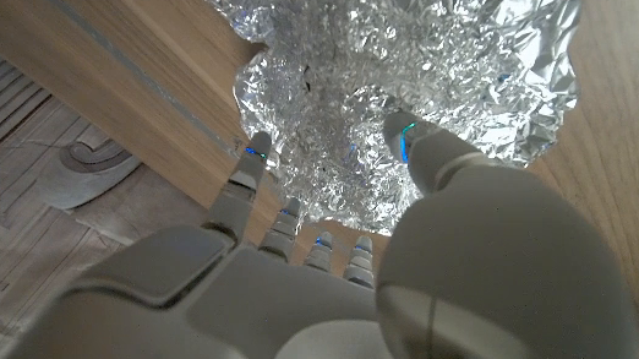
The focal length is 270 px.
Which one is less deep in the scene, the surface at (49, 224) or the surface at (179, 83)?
the surface at (179, 83)
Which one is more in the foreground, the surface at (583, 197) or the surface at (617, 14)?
the surface at (617, 14)
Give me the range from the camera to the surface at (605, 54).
roughly 4.7 inches
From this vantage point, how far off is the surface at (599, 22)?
roughly 4.5 inches
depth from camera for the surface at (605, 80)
roughly 4.9 inches
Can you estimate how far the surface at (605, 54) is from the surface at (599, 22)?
roughly 0.6 inches
